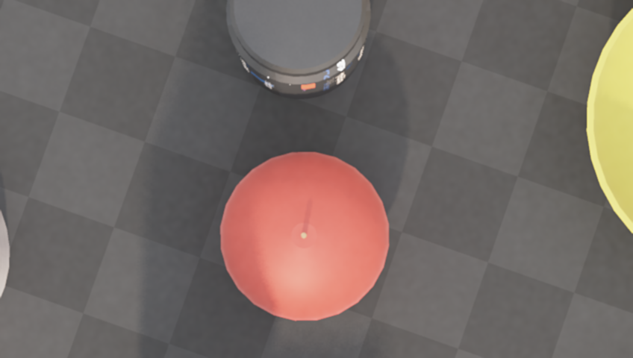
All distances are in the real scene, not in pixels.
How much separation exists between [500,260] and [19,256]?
0.247m

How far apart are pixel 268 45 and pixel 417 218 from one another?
14.3 centimetres

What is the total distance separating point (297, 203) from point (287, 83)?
2.20 inches

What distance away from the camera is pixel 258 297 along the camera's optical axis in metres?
0.679

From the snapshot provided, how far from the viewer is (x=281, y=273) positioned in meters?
0.664

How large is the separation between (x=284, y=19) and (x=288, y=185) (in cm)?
7.8

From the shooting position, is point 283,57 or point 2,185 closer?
point 283,57

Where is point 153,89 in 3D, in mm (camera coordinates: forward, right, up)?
(740, -84, 46)

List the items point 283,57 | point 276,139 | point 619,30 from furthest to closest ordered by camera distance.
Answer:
point 276,139, point 619,30, point 283,57

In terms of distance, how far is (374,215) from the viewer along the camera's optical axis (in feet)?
2.223

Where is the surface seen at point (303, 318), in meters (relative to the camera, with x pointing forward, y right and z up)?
(0.689, -0.006, -0.067)

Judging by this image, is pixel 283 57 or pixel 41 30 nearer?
pixel 283 57

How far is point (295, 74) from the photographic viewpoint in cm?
64.8

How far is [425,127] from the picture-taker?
2.424 feet

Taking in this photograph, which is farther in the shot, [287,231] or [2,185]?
[2,185]

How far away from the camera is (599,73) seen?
693 millimetres

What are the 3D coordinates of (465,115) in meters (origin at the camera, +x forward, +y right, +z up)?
(0.739, 0.077, 0.033)

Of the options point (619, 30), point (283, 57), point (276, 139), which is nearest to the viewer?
point (283, 57)

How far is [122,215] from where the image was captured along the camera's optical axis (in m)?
0.737

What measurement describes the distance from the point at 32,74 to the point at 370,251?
205mm

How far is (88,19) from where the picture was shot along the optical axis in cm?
74.2

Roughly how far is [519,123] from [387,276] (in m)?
0.104

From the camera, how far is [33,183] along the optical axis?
73.8 cm
